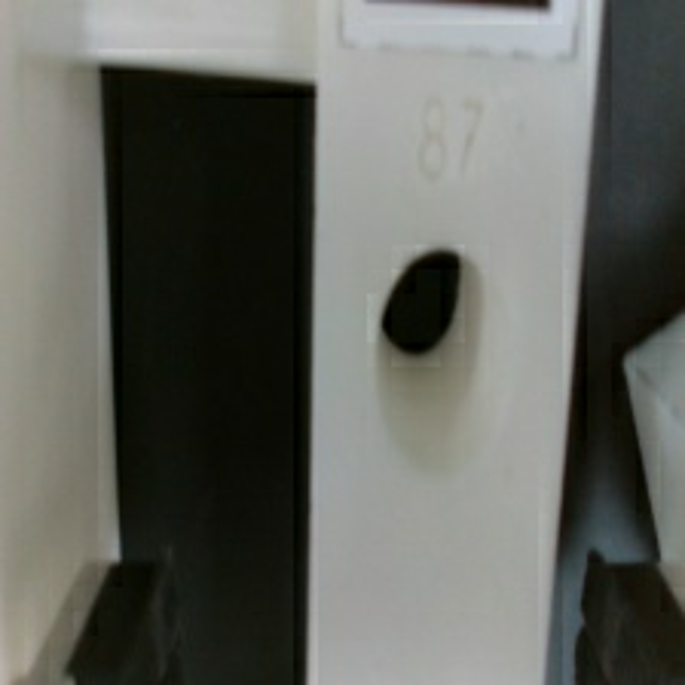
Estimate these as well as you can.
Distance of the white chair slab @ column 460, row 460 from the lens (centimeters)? 5.9 centimeters from the camera.
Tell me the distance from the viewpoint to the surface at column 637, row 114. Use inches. It's 3.2 inches away.
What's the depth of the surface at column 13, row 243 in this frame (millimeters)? The surface at column 13, row 243 sits about 63 millimeters away.
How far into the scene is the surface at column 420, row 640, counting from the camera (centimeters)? Maybe 6.2 centimeters.
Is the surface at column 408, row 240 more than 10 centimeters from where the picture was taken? no
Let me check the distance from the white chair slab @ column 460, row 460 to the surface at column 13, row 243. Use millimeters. It's about 60 millimeters.
